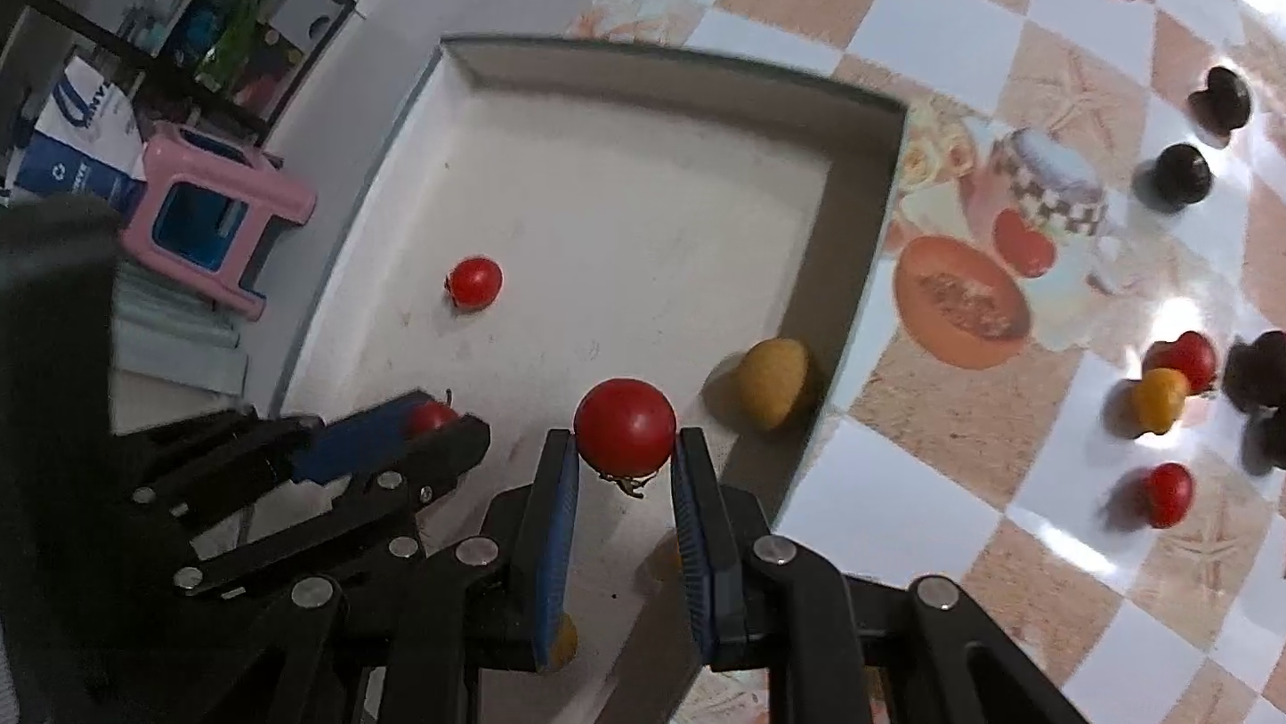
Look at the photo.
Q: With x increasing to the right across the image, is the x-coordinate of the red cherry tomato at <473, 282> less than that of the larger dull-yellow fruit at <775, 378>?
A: Yes
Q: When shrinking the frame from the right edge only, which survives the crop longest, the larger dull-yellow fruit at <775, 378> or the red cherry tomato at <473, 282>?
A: The red cherry tomato
